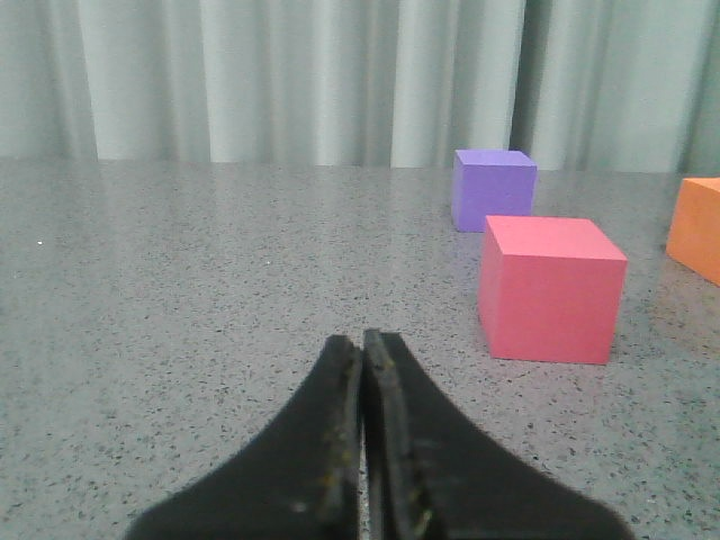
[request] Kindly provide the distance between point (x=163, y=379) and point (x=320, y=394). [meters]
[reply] Looks like 0.203 m.
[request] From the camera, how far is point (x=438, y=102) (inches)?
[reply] Roughly 26.4 in.
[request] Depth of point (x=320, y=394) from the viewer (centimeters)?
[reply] Roughly 9.2 cm.
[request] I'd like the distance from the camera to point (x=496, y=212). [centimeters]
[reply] The depth is 46.4 cm.
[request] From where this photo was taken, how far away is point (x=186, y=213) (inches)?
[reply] It's roughly 19.9 in from the lens.
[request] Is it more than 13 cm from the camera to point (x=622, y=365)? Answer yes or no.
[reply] Yes
